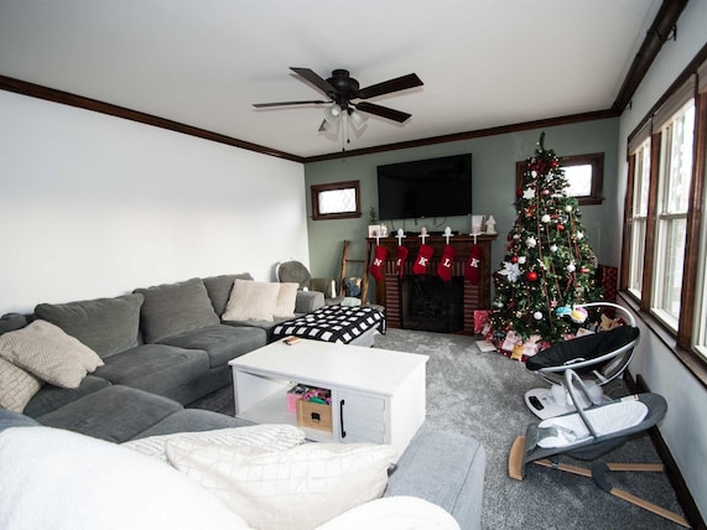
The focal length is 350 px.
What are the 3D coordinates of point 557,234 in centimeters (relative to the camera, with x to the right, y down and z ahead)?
(192, -28, 326)

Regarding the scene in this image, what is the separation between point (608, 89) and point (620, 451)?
2.93m

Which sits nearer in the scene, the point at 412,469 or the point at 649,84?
the point at 412,469

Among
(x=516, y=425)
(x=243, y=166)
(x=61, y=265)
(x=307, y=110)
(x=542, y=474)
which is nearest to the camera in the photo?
(x=542, y=474)

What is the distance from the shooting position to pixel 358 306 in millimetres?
4098

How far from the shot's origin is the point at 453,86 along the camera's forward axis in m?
2.90

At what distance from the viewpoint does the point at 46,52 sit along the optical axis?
2256 mm

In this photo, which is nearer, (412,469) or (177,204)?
(412,469)

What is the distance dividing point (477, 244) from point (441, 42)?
247 centimetres

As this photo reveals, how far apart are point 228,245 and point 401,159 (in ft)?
8.25

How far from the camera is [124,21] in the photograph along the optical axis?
1.96 meters

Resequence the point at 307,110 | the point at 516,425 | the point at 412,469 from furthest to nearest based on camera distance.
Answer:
the point at 307,110 → the point at 516,425 → the point at 412,469

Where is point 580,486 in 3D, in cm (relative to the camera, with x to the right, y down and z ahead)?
(115, 112, 175)

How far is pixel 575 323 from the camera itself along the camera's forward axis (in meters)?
3.27

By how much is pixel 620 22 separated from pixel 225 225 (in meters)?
3.94

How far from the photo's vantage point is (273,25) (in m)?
2.02

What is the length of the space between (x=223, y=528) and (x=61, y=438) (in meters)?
0.41

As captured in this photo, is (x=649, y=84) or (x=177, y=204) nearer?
(x=649, y=84)

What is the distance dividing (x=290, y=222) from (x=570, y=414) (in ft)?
13.9

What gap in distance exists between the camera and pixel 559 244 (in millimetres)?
3272

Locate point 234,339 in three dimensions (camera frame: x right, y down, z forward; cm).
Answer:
(-100, 63, 302)

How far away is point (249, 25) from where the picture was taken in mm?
2012

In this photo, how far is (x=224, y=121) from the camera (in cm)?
369
